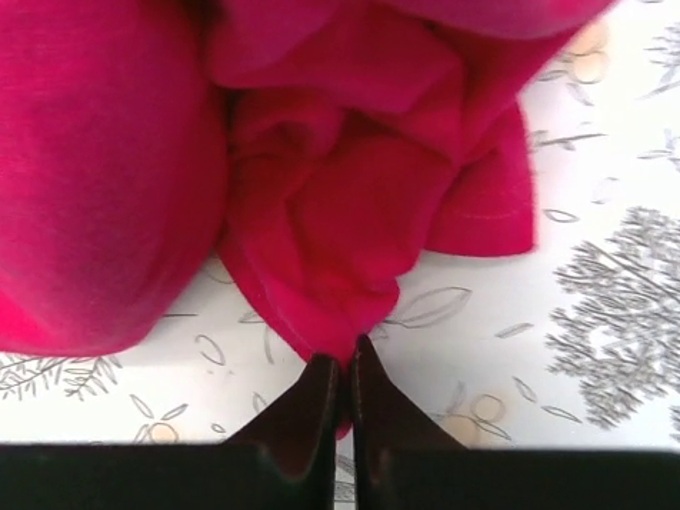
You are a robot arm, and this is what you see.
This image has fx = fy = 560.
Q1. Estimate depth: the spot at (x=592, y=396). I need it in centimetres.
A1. 14.5cm

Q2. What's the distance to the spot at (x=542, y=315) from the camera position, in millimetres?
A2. 145mm

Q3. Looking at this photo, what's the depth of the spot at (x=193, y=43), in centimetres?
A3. 7.6cm

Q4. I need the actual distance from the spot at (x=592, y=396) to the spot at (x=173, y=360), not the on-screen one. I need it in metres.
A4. 0.118m

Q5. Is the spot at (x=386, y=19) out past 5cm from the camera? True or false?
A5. true

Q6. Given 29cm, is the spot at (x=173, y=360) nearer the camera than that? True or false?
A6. true

